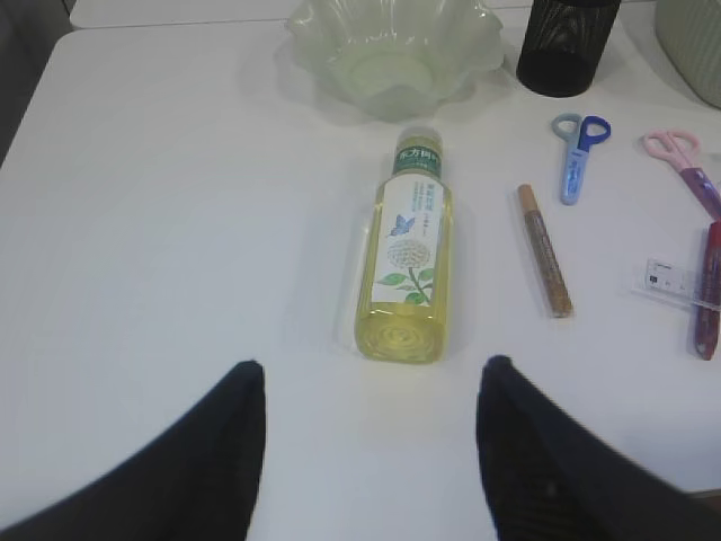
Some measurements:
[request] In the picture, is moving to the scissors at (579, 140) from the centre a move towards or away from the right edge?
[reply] Towards
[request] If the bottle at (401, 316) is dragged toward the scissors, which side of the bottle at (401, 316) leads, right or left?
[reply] Right
